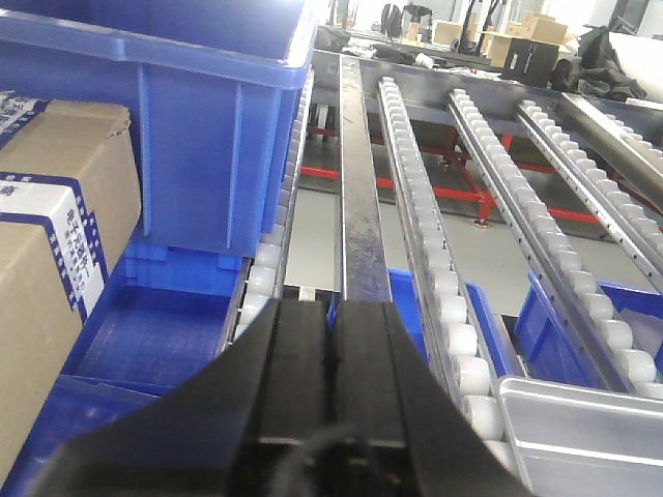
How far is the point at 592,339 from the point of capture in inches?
17.15

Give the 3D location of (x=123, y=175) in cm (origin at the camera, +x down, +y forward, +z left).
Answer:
(-3.5, 35.9, 13.7)

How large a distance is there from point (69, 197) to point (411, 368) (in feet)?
0.826

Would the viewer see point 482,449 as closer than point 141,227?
Yes

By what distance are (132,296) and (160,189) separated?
71.6 centimetres

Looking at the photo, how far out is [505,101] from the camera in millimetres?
1066

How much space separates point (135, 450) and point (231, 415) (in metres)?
0.014

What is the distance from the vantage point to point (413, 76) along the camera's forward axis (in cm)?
104.2

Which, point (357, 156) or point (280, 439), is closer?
point (280, 439)

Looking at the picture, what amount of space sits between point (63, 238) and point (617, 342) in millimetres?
412

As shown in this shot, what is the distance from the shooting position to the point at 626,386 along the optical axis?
0.374 metres

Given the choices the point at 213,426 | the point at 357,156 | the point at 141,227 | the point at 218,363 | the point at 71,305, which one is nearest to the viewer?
the point at 213,426

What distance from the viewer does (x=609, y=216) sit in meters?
0.680

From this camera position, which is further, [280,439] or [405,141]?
[405,141]

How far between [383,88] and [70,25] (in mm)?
711

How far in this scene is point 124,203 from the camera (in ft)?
1.201

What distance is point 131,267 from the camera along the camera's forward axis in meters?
0.709

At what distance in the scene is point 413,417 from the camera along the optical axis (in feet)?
0.250

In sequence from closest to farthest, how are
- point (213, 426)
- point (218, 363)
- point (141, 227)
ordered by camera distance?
1. point (213, 426)
2. point (218, 363)
3. point (141, 227)

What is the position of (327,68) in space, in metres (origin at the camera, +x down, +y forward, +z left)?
(-0.318, 1.039, -0.018)

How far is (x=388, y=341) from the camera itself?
0.099 metres

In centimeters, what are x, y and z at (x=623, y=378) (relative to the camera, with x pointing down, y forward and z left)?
(11.4, 38.3, -22.6)

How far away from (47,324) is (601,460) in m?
0.353
